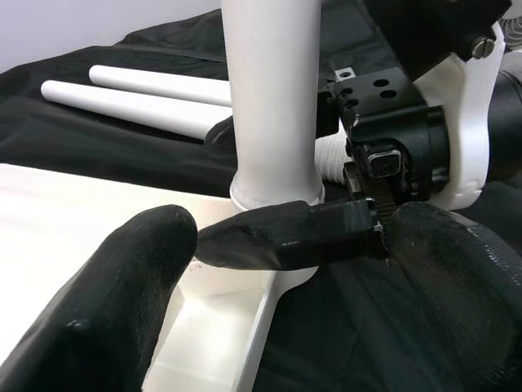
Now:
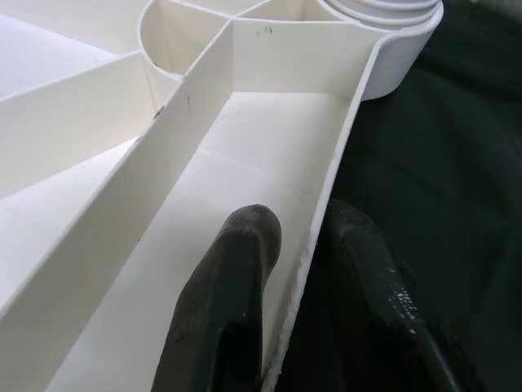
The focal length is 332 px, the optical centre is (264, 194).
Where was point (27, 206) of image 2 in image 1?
out of view
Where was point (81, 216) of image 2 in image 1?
out of view
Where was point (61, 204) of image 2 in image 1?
out of view
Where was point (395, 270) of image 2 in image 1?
on the gripper
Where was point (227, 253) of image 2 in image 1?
on the gripper
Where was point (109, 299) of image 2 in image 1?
out of view
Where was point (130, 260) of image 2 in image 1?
out of view
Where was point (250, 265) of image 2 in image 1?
on the gripper
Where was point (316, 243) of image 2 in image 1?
on the gripper
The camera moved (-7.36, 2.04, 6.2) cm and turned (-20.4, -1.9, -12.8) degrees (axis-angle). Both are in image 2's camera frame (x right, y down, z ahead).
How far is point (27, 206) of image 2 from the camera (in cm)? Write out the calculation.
In image 1: out of view, so can't triangulate
Depth by eye ≈ 15.1 cm
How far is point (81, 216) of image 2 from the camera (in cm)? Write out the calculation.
In image 1: out of view, so can't triangulate
Depth by eye ≈ 10.1 cm
